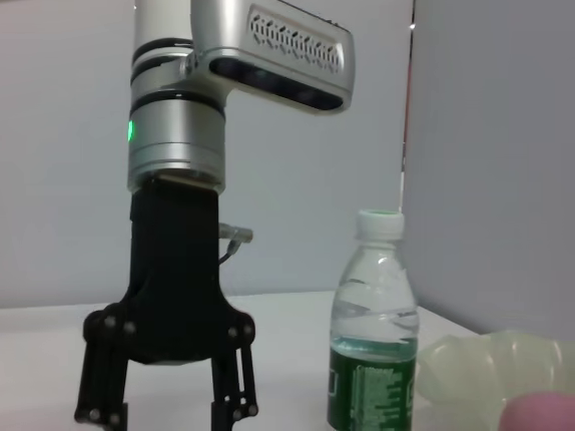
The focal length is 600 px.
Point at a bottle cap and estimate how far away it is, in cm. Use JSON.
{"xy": [376, 225], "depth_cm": 40.6}
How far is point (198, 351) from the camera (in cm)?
30.3
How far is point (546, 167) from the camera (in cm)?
65.3
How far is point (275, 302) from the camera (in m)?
0.84
